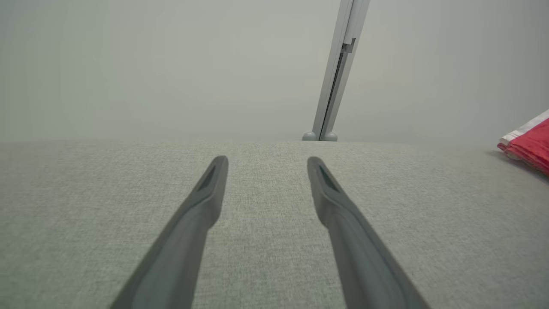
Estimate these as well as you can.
Give the depth of the plain pale wall near (128,64) relative to the camera. Use a full sentence.

In this image, the depth of the plain pale wall near (128,64) is roughly 0.492 metres.

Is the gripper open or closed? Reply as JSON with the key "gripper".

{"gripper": "open"}

From where the camera is, is point (270,238) the more distant one compared to the grey upright post near (338,73)? Answer yes or no.

No

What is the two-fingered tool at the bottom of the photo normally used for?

Gripping and picking up objects

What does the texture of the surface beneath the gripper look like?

It has a fine, speckled texture like woven fabric.

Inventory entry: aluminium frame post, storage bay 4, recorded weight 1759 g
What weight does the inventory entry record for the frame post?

1759 g

